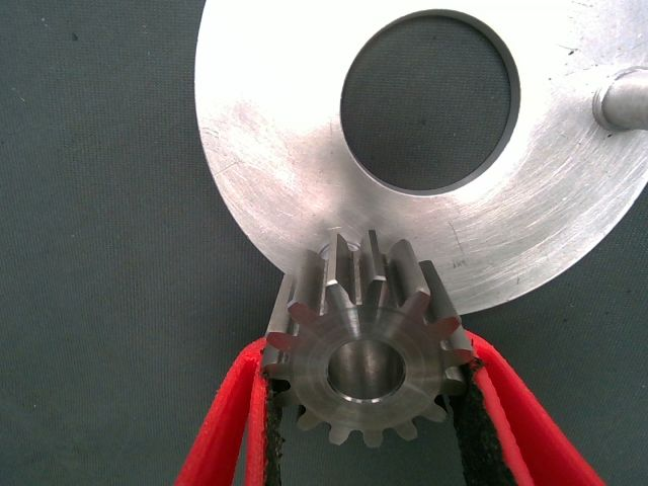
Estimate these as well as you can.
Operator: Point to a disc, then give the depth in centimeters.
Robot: column 304, row 151, 11.9 centimetres
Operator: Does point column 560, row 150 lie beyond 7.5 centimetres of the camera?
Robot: Yes.
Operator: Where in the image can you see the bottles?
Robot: I'd need a view that shows the bottles, and this one doesn't.
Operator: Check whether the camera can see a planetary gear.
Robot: Yes.
